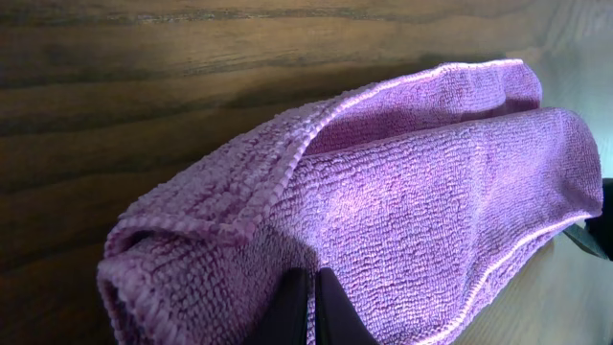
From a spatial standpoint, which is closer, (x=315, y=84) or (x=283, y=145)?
(x=283, y=145)

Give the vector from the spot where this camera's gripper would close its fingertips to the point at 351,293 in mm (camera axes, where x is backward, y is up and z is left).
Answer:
(-9, -7, -16)

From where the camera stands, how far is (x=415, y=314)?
11.7 cm

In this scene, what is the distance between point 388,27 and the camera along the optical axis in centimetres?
14.0

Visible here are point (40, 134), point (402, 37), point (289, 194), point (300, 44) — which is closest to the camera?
point (40, 134)

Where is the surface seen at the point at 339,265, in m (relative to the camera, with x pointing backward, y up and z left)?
(-0.102, -0.030, -0.010)

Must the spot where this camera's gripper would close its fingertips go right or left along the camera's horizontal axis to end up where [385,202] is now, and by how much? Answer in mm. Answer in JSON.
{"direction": "right", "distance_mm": 28}

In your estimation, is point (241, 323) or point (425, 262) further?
point (425, 262)

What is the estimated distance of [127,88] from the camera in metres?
0.076

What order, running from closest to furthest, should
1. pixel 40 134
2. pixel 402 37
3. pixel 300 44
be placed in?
pixel 40 134, pixel 300 44, pixel 402 37

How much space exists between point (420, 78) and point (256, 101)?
0.267 ft

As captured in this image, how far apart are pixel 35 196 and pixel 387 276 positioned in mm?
103

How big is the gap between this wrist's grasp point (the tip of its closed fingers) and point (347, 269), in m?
0.016

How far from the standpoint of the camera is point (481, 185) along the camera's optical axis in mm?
149

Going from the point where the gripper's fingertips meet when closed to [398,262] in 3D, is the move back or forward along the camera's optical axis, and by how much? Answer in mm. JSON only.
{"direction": "forward", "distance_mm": 20}

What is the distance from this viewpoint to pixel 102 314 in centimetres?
7.1

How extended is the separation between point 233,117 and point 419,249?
84mm

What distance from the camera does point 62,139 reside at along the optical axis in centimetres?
6.8

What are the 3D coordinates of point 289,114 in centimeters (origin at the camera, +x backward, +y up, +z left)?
(-9.9, 1.9, 0.6)

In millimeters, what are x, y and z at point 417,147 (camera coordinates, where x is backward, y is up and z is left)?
(-119, 10, -41)

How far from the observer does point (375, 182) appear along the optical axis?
108 millimetres

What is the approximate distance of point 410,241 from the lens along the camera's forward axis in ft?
0.387

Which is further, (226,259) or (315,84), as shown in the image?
(315,84)

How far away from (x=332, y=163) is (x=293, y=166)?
0.065 feet

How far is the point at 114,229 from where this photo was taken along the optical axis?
64 millimetres

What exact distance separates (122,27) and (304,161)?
0.189 ft
